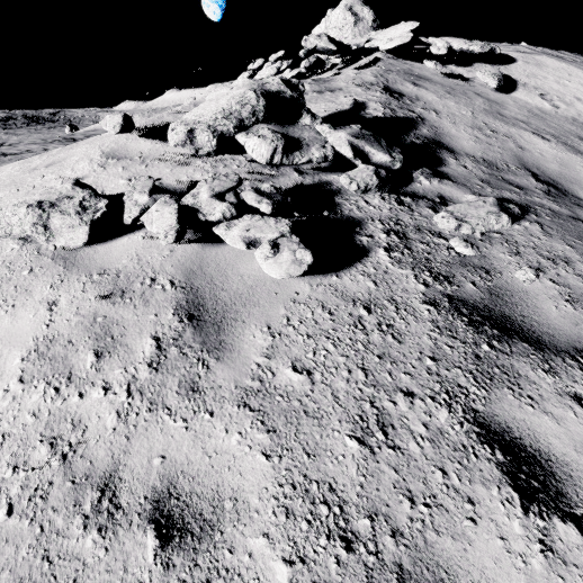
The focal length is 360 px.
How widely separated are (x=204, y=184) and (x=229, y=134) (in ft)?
3.11

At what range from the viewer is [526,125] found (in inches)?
291

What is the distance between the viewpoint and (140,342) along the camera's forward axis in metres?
2.79

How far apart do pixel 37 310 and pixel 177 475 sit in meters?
2.00

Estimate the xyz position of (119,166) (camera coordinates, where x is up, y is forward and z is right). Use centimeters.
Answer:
(177, 497, -241)

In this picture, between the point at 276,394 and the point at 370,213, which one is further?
the point at 370,213

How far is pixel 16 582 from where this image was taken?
5.96ft

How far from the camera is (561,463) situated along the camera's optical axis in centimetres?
222

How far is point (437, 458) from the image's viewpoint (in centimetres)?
221

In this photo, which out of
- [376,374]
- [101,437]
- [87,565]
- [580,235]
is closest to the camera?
[87,565]

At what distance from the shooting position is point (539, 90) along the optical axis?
10.2m

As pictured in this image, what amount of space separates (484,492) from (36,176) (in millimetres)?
6650

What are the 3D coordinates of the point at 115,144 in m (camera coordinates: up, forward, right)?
(2.30, 5.51, -2.75)

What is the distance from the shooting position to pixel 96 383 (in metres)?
2.56

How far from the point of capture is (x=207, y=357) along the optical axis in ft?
8.76

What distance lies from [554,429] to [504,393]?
12.9 inches

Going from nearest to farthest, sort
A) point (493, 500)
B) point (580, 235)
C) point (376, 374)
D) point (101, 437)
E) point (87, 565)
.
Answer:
point (87, 565) → point (493, 500) → point (101, 437) → point (376, 374) → point (580, 235)

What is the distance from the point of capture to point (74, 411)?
2421mm

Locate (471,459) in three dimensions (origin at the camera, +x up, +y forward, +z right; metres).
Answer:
(-1.00, 2.21, 1.07)

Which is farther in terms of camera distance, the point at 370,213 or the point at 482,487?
the point at 370,213

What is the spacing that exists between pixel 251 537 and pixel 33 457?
4.62 feet

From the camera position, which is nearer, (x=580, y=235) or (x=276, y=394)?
(x=276, y=394)

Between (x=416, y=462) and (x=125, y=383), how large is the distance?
1.97m
